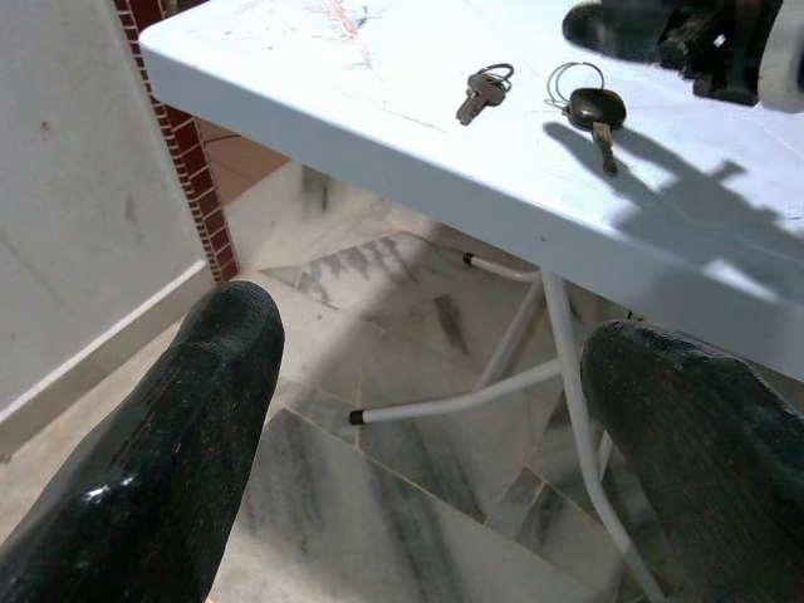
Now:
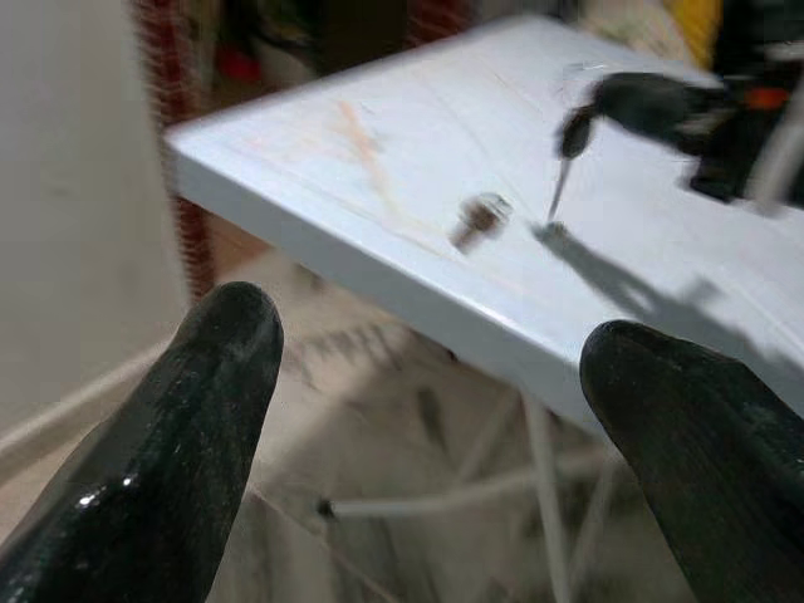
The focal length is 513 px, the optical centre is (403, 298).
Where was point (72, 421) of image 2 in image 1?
[102, 358]
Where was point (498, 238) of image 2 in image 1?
[508, 110]
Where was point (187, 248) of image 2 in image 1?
[186, 174]
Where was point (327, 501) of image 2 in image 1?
[358, 411]
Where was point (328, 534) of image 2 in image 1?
[361, 441]
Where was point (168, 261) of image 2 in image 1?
[168, 191]
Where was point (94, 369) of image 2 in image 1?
[114, 307]
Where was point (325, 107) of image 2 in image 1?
out of view
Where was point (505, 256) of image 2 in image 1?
[517, 128]
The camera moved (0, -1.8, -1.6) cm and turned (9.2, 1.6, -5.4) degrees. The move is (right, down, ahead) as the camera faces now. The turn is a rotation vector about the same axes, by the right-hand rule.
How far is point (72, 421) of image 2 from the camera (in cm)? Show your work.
Match in image 1: (102, 358)
Lens distortion: small
Corrected for the turn = (102, 358) rotated by (-9.2, -1.6, 5.4) degrees = (65, 414)
Disparity in x = 65 − 72 = -7 px, too small to triangulate
Depth ≈ 91.4 cm
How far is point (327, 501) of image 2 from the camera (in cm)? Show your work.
Match in image 1: (358, 411)
Lens distortion: small
Corrected for the turn = (358, 411) rotated by (-9.2, -1.6, 5.4) degrees = (326, 496)
Disparity in y = 496 − 501 = -5 px, too small to triangulate
Depth ≈ 90.2 cm
